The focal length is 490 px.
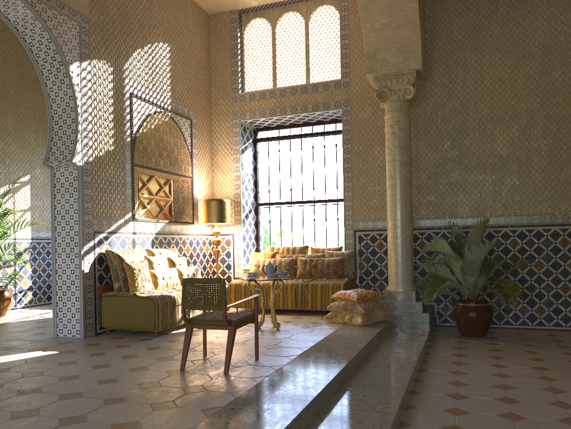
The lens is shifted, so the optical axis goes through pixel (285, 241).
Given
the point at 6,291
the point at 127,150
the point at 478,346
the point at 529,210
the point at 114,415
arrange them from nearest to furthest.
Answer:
the point at 114,415 < the point at 478,346 < the point at 127,150 < the point at 529,210 < the point at 6,291

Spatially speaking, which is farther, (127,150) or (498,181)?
(498,181)

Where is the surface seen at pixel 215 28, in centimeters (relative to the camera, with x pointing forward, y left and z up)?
(1356, 192, 585)

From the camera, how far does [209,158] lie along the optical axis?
44.2 feet

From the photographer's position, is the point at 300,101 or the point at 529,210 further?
the point at 300,101

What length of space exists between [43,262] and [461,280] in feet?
37.8

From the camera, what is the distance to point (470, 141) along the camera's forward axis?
11325 millimetres

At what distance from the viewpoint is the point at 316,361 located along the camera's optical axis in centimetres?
684

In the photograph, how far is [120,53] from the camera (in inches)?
396

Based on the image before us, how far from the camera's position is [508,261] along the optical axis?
11052 mm

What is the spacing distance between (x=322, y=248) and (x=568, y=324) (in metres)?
5.71

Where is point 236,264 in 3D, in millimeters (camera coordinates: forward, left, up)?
(13358, 1335, -604)

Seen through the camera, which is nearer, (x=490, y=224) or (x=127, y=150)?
(x=127, y=150)

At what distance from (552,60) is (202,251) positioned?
9307 millimetres

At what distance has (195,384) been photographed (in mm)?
5810

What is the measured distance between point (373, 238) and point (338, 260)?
112 centimetres

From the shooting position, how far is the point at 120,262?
30.5 ft

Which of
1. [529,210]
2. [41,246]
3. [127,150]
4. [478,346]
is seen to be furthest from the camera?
[41,246]

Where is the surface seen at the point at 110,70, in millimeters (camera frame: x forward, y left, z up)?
(9751, 3453, 3381)

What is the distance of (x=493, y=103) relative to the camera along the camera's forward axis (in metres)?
11.2

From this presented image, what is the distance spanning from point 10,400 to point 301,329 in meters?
5.24

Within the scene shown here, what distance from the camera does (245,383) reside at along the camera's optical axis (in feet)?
19.0

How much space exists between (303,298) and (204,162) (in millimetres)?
4689
